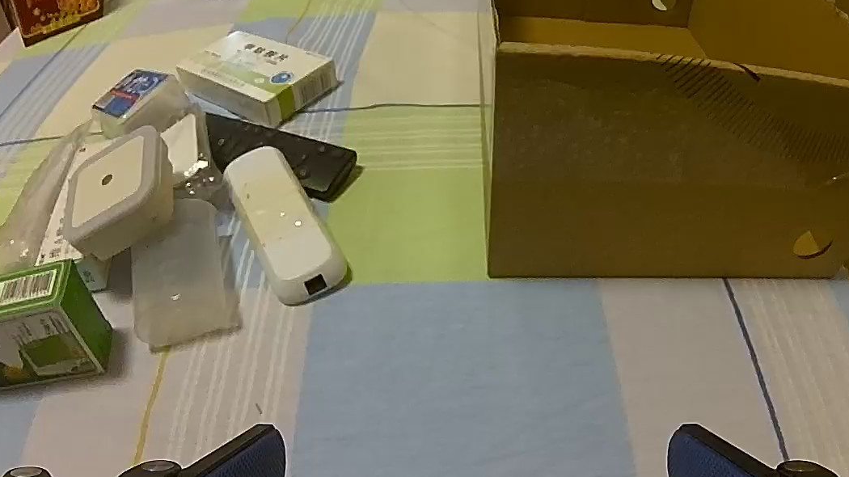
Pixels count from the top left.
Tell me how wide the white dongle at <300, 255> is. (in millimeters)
38 mm

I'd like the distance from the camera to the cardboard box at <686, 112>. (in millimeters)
235 mm

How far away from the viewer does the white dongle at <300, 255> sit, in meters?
0.299 m

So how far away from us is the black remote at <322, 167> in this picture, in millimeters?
355 mm

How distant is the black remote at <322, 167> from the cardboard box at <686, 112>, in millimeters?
216 mm

